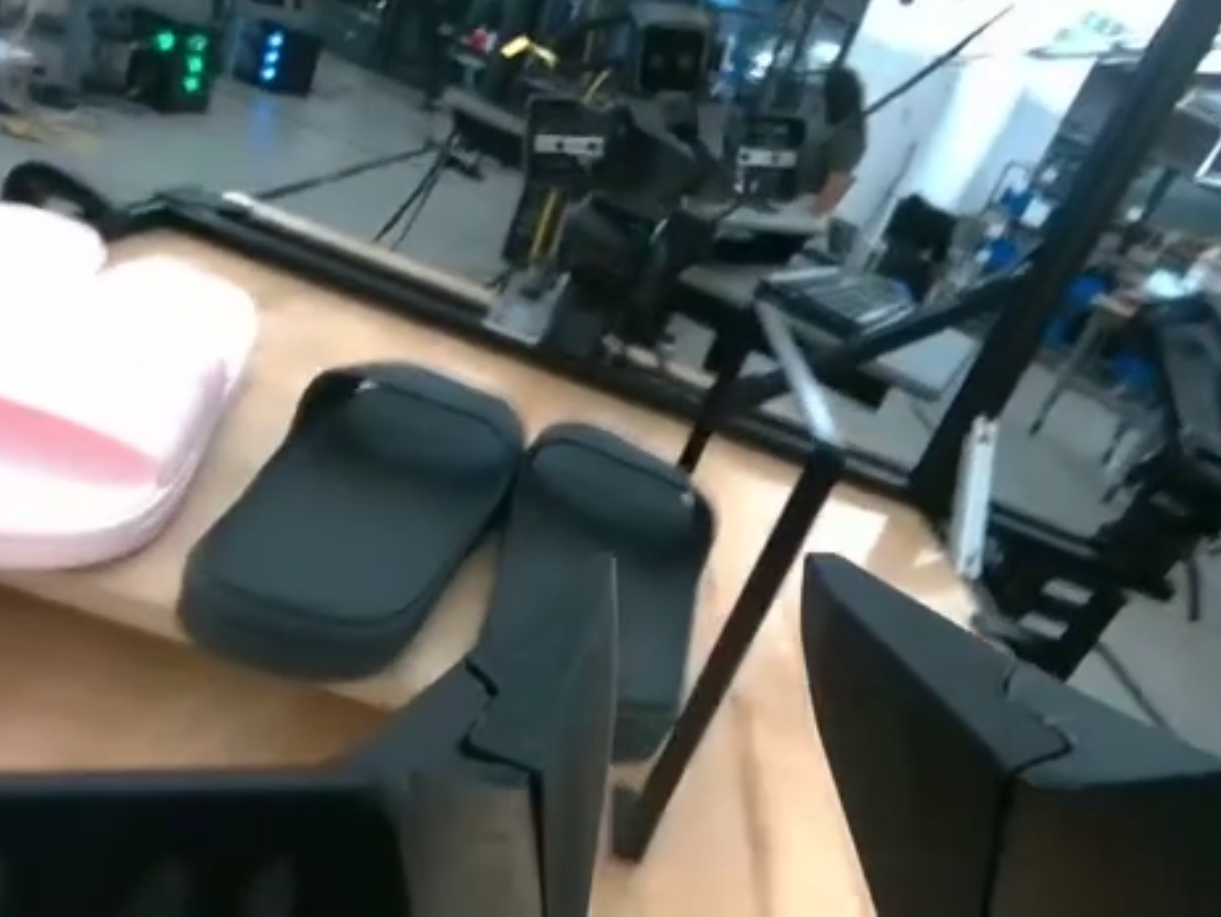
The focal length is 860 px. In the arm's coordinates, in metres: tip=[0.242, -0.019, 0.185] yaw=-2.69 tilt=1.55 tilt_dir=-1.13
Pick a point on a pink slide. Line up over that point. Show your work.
Pink slide: pixel (3, 453)
Spot straight below the gripper: below the image
Gap right in the image ≈ -0.182 m
Gap up in the image ≈ 0.155 m
Image right, in the arm's axes = (cos(yaw), sin(yaw)) = (cos(-2.69), sin(-2.69)) = (-0.900, -0.436)
Image up, in the arm's axes = (-sin(yaw), cos(yaw)) = (0.436, -0.900)
Move = gap right × image right + gap up × image up = -0.182 × (-0.900, -0.436) + 0.155 × (0.436, -0.900) = (0.231, -0.060) m
New position = tip + move = (0.242, -0.019) + (0.231, -0.060) = (0.473, -0.079) m
Length of the move = √(0.231² + (-0.060)²) = 0.239 m
Already lined up (within 0.02 m)? 0.239 ≥ 0.02, so no
